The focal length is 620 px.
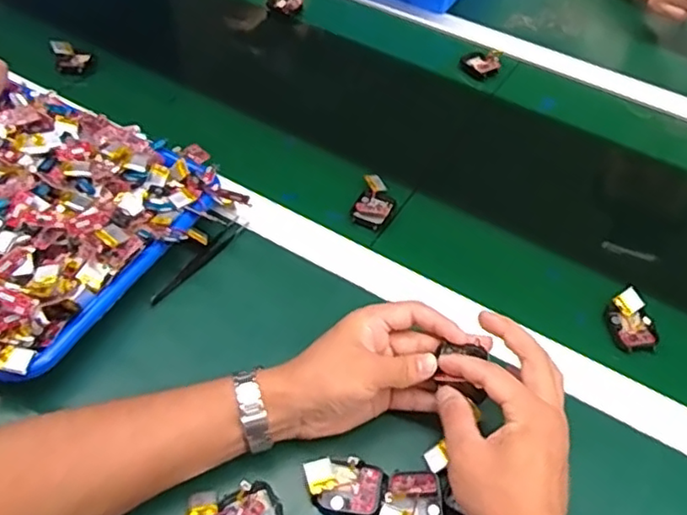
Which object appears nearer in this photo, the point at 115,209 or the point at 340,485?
the point at 340,485

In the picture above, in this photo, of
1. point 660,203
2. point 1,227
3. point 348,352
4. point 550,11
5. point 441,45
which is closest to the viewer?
point 348,352

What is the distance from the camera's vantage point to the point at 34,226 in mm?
488

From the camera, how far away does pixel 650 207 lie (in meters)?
1.114

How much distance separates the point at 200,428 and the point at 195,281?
17.0 centimetres

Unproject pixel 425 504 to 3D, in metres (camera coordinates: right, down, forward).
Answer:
(0.056, 0.168, 0.424)

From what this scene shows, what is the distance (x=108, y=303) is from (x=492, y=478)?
317mm

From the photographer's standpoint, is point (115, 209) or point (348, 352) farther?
point (115, 209)

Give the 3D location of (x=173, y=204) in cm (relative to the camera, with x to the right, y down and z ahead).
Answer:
(-14.8, -4.7, 54.9)

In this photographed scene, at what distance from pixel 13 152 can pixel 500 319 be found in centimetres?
42.3

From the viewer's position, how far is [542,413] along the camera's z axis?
0.374 meters

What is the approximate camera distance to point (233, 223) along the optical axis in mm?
573

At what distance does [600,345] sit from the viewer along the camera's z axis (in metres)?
0.523

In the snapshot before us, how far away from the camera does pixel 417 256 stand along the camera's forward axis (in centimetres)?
57.8

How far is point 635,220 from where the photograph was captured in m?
1.137

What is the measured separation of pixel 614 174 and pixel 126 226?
3.045 feet

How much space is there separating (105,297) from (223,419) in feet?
0.513

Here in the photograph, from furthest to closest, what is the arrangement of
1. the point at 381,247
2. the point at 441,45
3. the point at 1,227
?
1. the point at 441,45
2. the point at 381,247
3. the point at 1,227

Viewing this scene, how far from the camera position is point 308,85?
1.476 m

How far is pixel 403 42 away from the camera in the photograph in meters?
0.979

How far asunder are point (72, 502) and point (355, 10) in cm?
81.1

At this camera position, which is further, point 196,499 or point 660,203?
point 660,203

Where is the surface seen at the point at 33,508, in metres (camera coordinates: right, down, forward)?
(-0.177, 0.144, 0.366)
